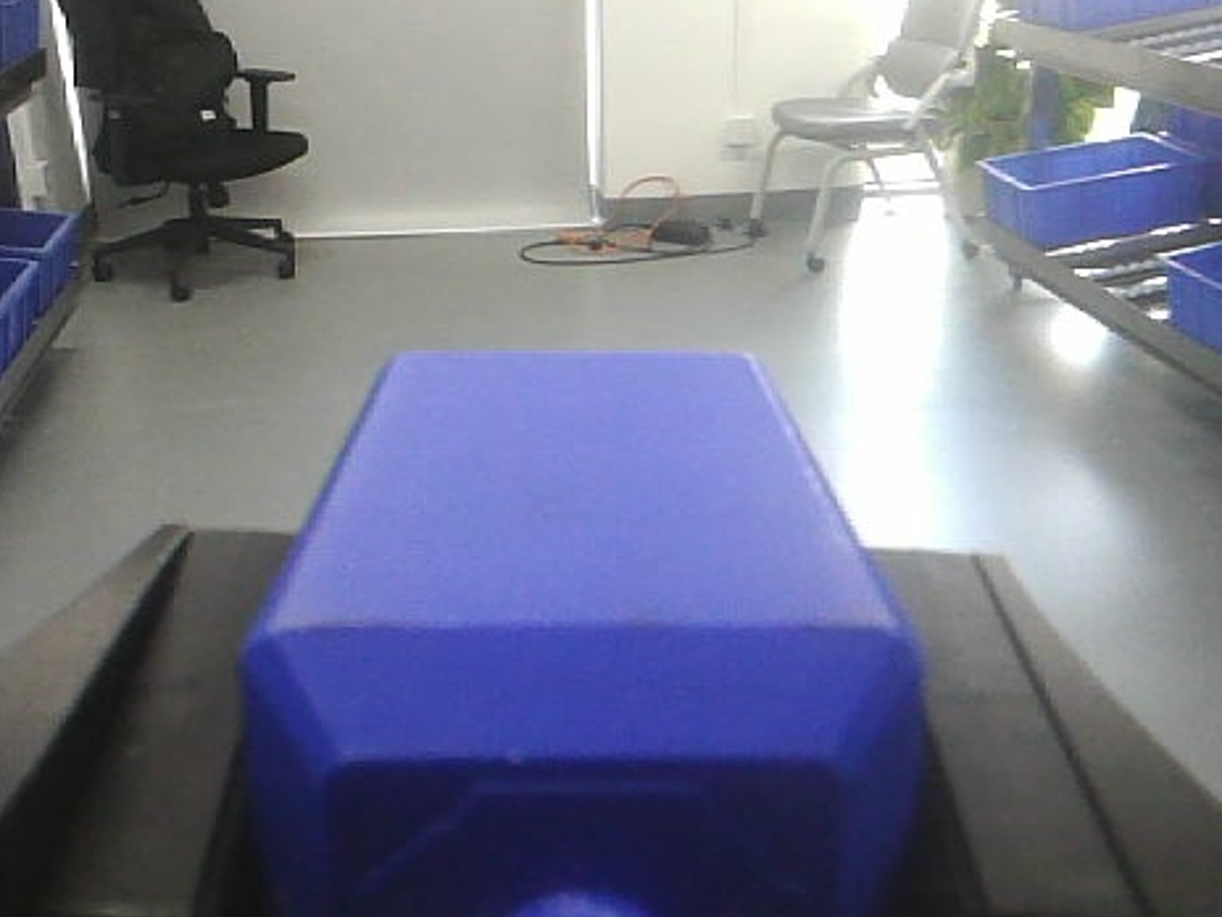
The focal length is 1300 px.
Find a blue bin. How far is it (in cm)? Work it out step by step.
Position in the image: (583, 657)
Endpoints: (246, 696), (920, 696)
Size in the image = 920 - 246 = 674 px
Physical size: about 3.9 cm
Distance from the camera = focal length * physical size / size in the image = 1300 * 3.9 / 674 = 7.5 cm
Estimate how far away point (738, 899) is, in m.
0.072
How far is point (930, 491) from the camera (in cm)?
249.2
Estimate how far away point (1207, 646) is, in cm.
191.4
